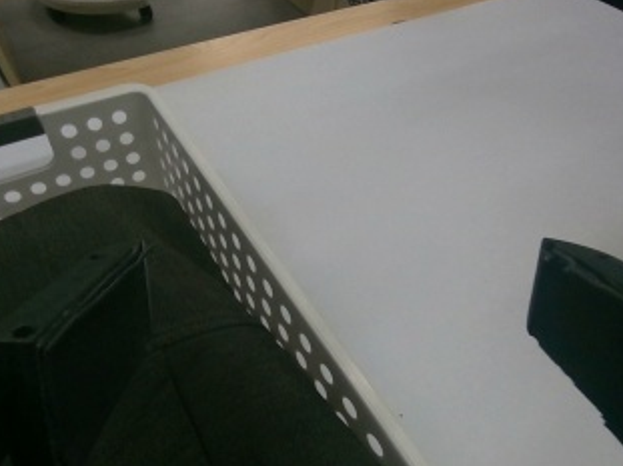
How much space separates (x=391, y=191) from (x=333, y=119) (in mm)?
97

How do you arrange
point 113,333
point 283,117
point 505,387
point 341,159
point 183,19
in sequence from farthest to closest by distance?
point 183,19, point 283,117, point 341,159, point 505,387, point 113,333

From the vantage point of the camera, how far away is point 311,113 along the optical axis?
0.391 meters

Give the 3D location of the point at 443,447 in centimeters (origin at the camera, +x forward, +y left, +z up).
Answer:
(22.1, -6.7, -10.8)

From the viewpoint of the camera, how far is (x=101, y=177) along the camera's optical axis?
28.0 cm

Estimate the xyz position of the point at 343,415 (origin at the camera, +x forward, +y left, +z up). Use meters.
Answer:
(0.170, -0.012, -0.071)

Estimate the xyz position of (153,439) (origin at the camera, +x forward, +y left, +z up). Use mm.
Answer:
(150, 56, -72)

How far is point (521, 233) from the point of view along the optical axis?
31.5 cm

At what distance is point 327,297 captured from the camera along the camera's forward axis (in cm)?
27.3

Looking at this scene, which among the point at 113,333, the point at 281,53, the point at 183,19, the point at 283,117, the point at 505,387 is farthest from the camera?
the point at 183,19

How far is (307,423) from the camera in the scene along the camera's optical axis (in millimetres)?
155

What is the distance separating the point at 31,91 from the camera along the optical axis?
42.4 cm

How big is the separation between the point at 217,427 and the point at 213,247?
0.115 meters

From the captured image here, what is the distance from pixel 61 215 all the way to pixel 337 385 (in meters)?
0.164

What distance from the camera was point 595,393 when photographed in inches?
3.04

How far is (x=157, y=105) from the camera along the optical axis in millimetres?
248

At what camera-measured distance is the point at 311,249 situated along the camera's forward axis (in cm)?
29.5

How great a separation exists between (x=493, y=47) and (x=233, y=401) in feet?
1.584

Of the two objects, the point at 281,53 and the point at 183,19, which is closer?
the point at 281,53

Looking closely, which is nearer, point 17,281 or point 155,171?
point 17,281

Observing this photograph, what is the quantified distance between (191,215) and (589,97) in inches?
15.96

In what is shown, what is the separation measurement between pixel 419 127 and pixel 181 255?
25.5cm

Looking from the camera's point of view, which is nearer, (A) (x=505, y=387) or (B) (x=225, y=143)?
(A) (x=505, y=387)
